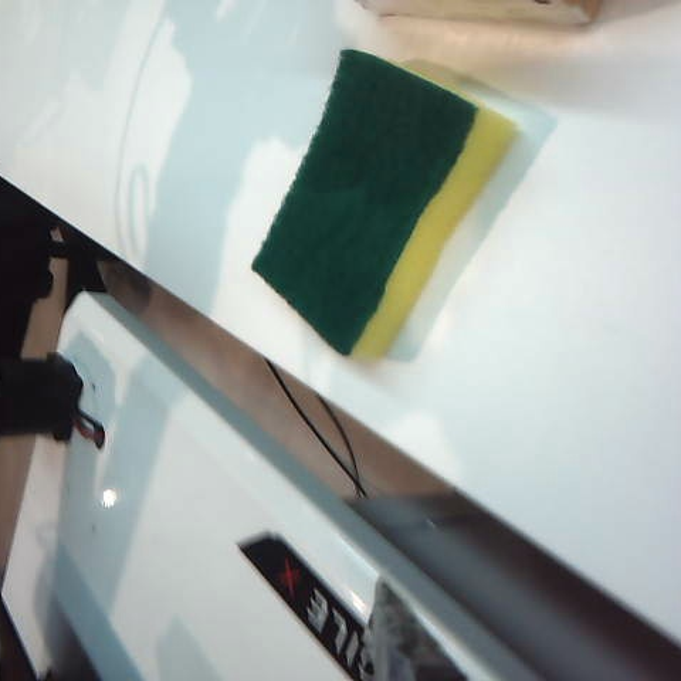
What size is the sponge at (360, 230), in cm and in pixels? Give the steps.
Real size ≈ 10.0 cm
Opposite edges: (313, 328), (433, 83)
Apparent size = sqrt((433 - 313)^2 + (328 - 83)^2) = 273 px
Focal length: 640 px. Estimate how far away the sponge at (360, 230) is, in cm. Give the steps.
Distance from the camera = focal length * real size / apparent size = 640 * 10.0 / 273 = 23.4 cm
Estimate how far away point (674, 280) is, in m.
0.190
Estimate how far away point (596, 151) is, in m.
0.208
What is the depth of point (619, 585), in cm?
20.0
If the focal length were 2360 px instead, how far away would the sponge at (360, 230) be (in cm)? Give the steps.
Distance from the camera = focal length * real size / apparent size = 2360 * 10.0 / 273 = 86.4 cm
